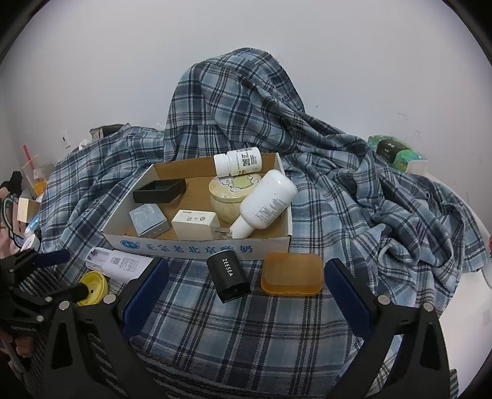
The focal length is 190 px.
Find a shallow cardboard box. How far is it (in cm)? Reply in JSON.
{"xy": [197, 245], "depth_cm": 18.4}
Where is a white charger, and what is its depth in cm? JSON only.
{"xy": [194, 229], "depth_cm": 19.1}
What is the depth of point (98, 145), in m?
0.359
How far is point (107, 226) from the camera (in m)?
0.208
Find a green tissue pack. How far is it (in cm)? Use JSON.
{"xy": [397, 152], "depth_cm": 27.7}
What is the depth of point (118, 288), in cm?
17.4
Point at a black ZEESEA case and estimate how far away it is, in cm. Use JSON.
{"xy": [229, 276], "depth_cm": 15.6}
